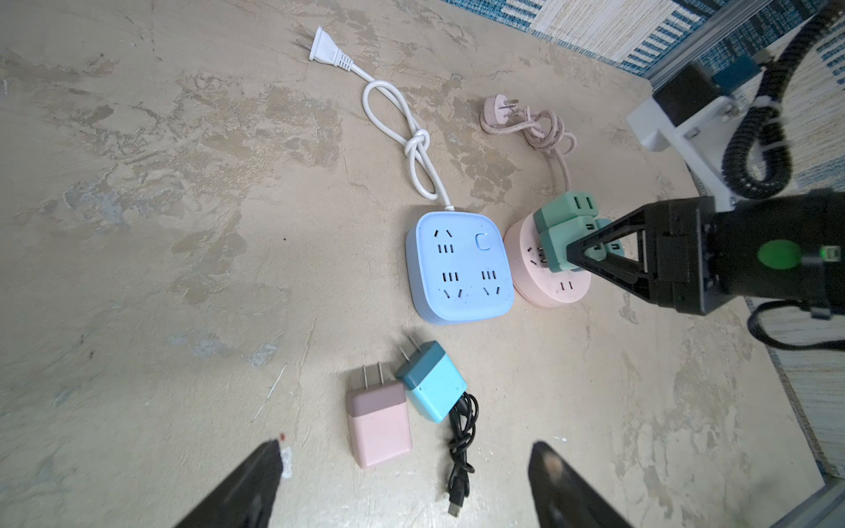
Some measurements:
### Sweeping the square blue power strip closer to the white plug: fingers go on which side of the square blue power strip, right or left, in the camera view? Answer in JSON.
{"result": "right"}

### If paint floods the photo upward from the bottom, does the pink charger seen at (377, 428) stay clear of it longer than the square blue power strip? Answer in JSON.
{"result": "no"}

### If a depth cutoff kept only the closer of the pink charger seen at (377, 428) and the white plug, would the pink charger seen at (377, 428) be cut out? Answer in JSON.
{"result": "no"}

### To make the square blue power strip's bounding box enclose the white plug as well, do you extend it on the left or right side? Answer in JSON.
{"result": "left"}

